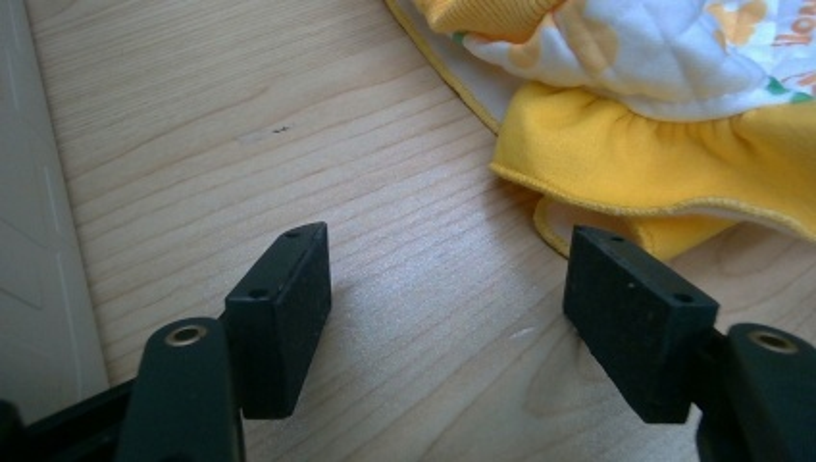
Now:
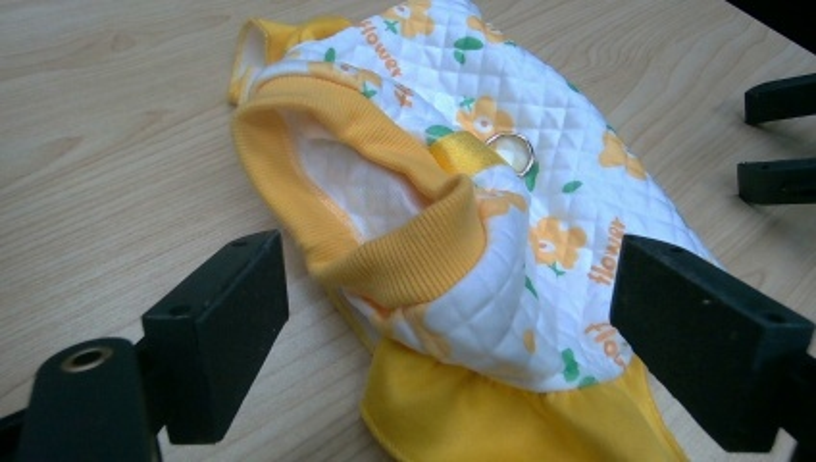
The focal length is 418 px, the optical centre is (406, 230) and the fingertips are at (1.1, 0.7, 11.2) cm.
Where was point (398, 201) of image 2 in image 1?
out of view
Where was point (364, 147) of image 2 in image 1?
out of view
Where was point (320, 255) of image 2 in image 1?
[438, 3]
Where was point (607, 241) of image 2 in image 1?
[800, 4]
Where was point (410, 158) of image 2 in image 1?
out of view
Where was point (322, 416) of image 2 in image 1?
[443, 186]
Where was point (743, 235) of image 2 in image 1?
out of view
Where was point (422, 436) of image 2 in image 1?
[574, 171]
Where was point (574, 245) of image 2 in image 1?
[747, 22]
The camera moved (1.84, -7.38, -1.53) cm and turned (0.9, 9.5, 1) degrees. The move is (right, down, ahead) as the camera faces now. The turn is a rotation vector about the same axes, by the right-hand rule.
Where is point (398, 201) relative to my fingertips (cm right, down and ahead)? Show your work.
Match in image 1: out of view, so can't triangulate
Estimated depth ≈ 15.3 cm
Right of the camera = (x - centre x) × depth / focal length = (398 - 406) × 15.3 / 418 = -0.3 cm
Down from the camera = (y - centre y) × depth / focal length = (201 - 230) × 15.3 / 418 = -1.1 cm
From the fingertips = (right, down, depth) - fingertips = (-0.3, -1.1, 15.3) - (1.1, 0.7, 11.2) = (-1.4, -1.8, 4.1) cm
Would the fingertips close on that exact spot? no
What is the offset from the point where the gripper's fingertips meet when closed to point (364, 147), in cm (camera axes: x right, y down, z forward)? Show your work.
Match in image 1: out of view, so can't triangulate
Estimated depth ≈ 15.7 cm
Right of the camera = (x - centre x) × depth / focal length = (364 - 406) × 15.7 / 418 = -1.6 cm
Down from the camera = (y - centre y) × depth / focal length = (147 - 230) × 15.7 / 418 = -3.1 cm
From the fingertips = (right, down, depth) - fingertips = (-1.6, -3.1, 15.7) - (1.1, 0.7, 11.2) = (-2.7, -3.8, 4.5) cm
Would the fingertips close on that exact spot? no
